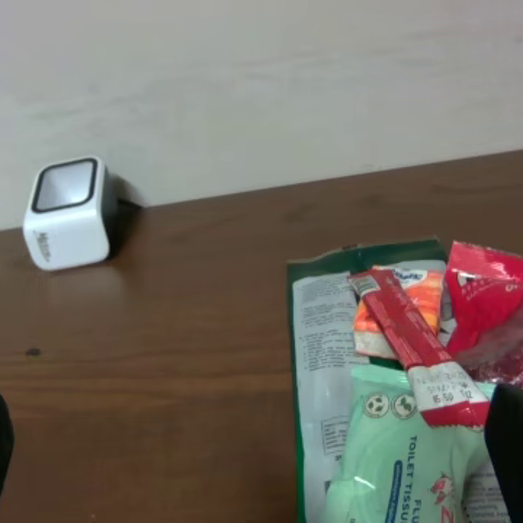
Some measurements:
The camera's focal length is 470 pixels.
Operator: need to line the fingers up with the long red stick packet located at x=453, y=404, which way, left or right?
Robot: Right
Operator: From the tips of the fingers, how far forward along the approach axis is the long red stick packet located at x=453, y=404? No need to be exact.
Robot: 0.09 m
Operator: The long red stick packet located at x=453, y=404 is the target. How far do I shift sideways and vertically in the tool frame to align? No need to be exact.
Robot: 0.10 m to the right, then 0.08 m down
